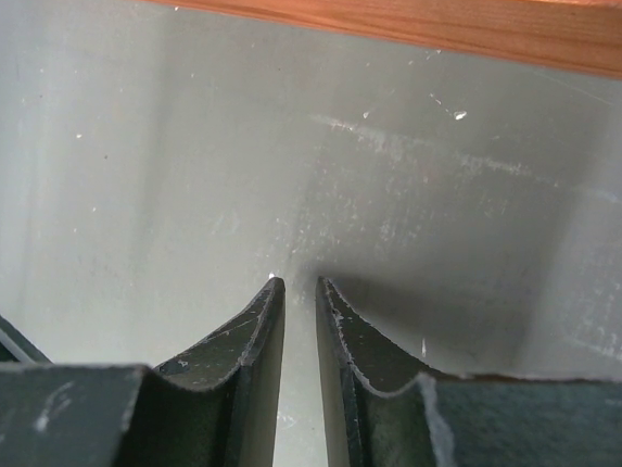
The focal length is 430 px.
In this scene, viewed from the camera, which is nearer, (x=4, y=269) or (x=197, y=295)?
(x=197, y=295)

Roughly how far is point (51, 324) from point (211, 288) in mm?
144

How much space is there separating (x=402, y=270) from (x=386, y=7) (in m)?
0.08

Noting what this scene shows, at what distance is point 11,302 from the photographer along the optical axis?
0.29m

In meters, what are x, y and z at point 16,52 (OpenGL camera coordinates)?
(-0.176, 0.108, -0.252)

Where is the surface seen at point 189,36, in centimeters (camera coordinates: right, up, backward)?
(-5.1, 8.2, -17.6)

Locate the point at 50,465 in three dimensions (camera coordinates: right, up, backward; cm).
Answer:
(-1.8, -1.6, -2.9)

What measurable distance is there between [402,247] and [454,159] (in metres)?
0.03

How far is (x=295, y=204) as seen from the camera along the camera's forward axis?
6.15 inches

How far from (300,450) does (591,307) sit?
11.6 cm

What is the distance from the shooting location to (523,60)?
0.11 metres

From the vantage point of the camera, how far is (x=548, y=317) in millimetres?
115

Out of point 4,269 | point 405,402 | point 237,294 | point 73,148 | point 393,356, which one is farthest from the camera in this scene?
point 4,269

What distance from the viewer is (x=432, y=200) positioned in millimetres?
129

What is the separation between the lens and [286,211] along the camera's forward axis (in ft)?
0.52

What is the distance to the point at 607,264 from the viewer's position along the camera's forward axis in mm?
107

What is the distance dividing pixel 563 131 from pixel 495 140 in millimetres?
17

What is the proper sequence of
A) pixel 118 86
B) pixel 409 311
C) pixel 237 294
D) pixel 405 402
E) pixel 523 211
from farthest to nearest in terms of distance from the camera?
pixel 118 86 > pixel 237 294 > pixel 409 311 > pixel 523 211 > pixel 405 402

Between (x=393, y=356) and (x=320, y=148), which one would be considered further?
(x=320, y=148)

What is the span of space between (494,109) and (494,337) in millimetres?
65

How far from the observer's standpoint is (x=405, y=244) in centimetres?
13.5

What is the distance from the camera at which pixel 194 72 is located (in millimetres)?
177

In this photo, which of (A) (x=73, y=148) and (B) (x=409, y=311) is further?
(A) (x=73, y=148)
